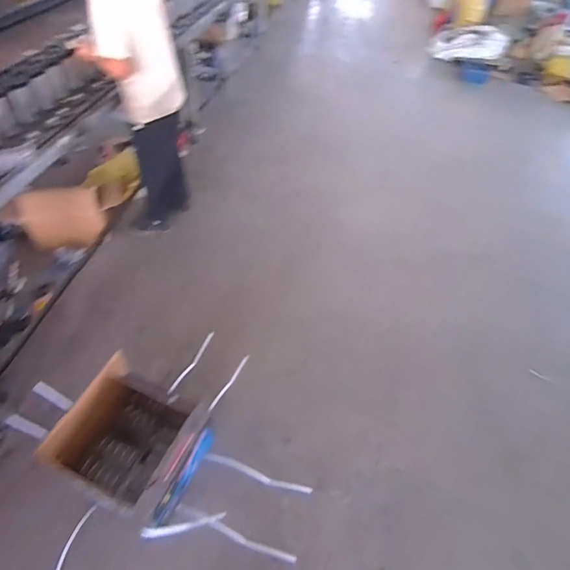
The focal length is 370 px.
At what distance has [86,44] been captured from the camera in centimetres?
171.2

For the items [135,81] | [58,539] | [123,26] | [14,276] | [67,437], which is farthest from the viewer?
[14,276]

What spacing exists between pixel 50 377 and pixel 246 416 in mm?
935

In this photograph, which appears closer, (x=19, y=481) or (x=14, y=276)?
(x=19, y=481)

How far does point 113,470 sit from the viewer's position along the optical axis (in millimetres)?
1330

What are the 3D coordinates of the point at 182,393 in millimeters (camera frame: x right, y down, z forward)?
(-482, 513, 1756)

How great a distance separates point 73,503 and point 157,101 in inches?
74.49

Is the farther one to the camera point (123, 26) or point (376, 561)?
point (123, 26)

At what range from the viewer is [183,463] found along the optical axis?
129.1 cm

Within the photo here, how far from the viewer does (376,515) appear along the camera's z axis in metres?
1.484

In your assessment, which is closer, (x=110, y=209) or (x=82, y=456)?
(x=82, y=456)

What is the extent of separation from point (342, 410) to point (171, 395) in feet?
2.635

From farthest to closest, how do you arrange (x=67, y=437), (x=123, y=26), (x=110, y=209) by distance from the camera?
(x=110, y=209), (x=123, y=26), (x=67, y=437)

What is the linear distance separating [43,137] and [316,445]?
1.745 meters

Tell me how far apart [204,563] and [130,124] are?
6.591 feet

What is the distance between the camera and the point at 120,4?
5.033 ft

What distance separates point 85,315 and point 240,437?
45.06 inches

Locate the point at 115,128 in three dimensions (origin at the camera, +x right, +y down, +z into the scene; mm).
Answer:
(-882, -811, 1934)

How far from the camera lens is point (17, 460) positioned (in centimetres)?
148.7

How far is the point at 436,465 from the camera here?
1592 mm

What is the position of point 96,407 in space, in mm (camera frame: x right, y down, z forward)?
(-659, 428, 1301)

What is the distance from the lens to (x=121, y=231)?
232.6cm

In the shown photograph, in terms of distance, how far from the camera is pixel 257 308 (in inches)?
77.55
